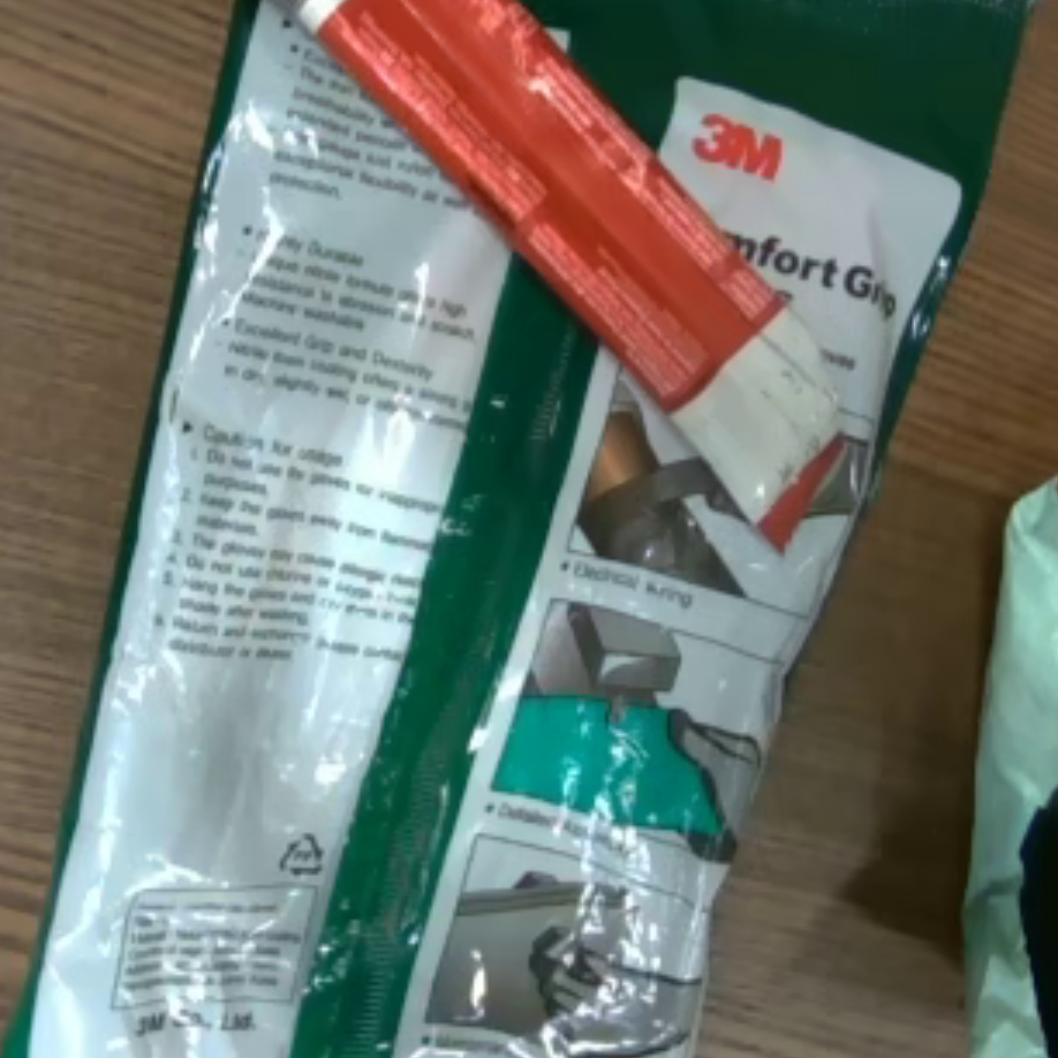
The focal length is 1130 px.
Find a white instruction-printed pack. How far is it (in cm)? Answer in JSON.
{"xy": [465, 617], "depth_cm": 20.0}
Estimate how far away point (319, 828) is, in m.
0.20
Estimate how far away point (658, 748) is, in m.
0.21
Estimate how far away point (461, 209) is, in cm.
18.7
